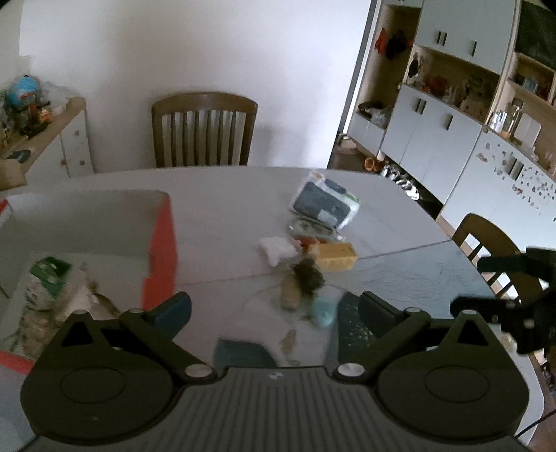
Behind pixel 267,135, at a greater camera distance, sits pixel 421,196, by 95.4 cm.
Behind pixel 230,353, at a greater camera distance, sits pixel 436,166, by 163.2 cm.
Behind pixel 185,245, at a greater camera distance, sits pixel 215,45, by 48.4 cm.
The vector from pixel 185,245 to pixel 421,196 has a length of 239.9 cm.
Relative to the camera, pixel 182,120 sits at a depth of 96.8 cm.
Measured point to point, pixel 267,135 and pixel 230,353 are 114.8 cm apart.
